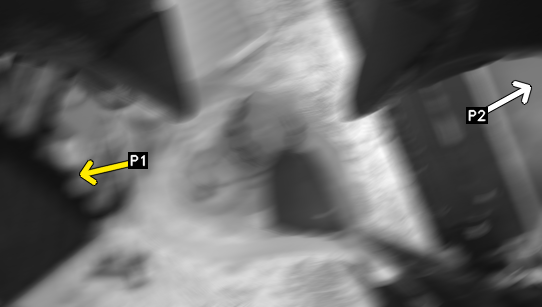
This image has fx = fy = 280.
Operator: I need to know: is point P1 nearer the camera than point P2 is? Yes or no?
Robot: No.
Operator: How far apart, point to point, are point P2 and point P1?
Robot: It comes to 70.8 centimeters.
